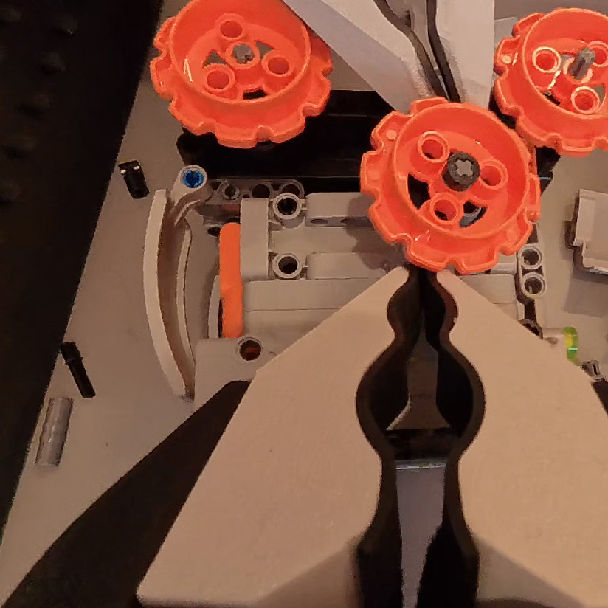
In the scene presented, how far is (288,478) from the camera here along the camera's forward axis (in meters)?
0.08

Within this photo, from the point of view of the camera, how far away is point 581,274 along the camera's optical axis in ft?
0.83

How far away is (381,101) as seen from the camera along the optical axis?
0.16 m

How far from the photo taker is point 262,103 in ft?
0.45

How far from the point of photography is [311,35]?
143 mm

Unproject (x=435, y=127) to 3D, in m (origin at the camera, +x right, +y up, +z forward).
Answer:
(0.029, 0.038, 0.127)

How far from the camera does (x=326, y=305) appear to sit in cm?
14.9

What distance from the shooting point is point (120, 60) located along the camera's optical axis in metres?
0.29

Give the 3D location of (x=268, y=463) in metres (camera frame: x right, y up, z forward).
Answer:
(-0.004, -0.022, 0.082)

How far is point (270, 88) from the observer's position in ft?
0.48

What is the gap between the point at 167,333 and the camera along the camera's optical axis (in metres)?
0.15
